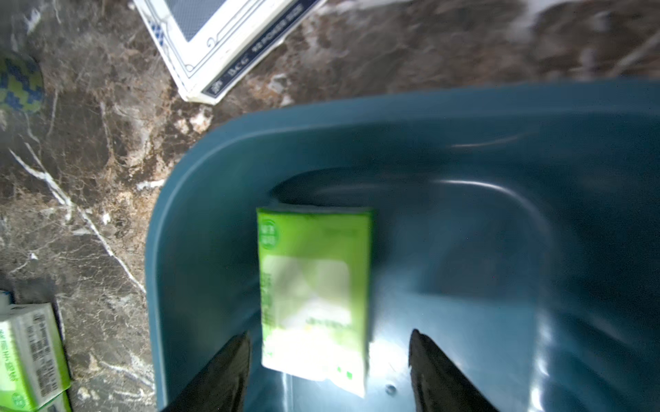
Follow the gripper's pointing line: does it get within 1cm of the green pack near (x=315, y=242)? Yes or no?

no

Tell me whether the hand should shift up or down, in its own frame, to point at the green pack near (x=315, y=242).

up

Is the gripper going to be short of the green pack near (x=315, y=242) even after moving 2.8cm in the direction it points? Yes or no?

no

